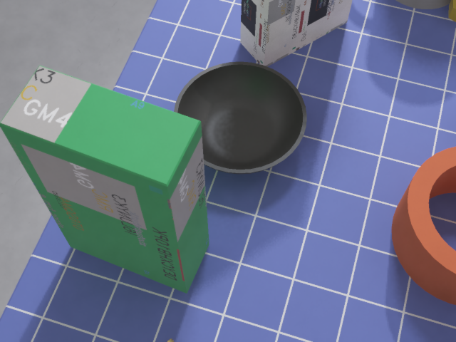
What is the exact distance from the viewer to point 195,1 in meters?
0.581

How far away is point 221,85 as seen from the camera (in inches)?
20.38

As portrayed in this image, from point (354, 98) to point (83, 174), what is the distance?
275mm

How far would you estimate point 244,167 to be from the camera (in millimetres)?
485

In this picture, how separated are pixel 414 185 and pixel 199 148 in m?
0.177

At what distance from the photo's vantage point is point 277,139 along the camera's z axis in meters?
0.503

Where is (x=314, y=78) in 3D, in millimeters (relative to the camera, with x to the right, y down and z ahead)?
(74, -79, 539)

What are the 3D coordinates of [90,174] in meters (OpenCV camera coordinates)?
(-0.072, 0.002, 0.329)

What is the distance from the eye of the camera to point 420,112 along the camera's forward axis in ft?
1.715

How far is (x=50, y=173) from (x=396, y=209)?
256 mm

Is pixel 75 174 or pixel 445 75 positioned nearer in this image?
pixel 75 174

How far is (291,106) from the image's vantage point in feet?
1.650

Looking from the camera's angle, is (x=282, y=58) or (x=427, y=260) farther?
(x=282, y=58)

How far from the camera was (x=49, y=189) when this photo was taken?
0.375m

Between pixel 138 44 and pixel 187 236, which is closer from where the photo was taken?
pixel 187 236

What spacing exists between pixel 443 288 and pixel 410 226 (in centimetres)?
4.9

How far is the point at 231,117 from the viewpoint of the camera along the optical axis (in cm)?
51.5
